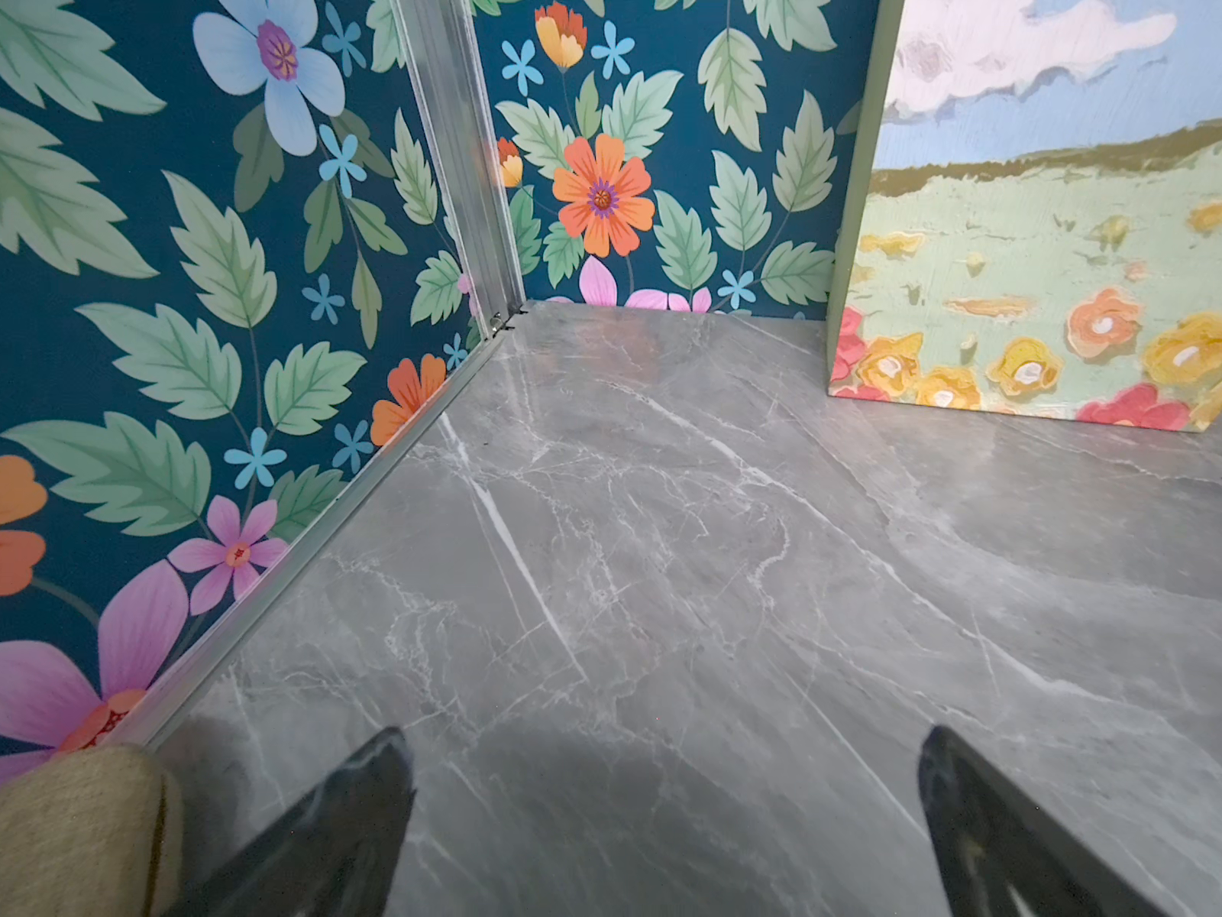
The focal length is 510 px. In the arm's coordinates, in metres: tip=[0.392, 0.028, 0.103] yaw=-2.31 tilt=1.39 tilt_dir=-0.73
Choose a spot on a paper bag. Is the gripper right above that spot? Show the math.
Paper bag: pixel (1077, 238)
Spot straight below the gripper: (669, 916)
Error right in the image ≈ 0.205 m
Error up in the image ≈ 0.216 m
Image right, in the arm's axes = (cos(yaw), sin(yaw)) = (cos(-2.31), sin(-2.31)) = (-0.674, -0.739)
Image up, in the arm's axes = (-sin(yaw), cos(yaw)) = (0.739, -0.674)
Move = error right · image right + error up · image up = 0.205 · (-0.674, -0.739) + 0.216 · (0.739, -0.674) = (0.021, -0.297) m
New position = tip + move = (0.392, 0.028) + (0.021, -0.297) = (0.413, -0.269) m
Length of the move = √(0.021² + (-0.297)²) = 0.298 m
Lined up (within 0.02 m)? 0.298 ≥ 0.02, so no
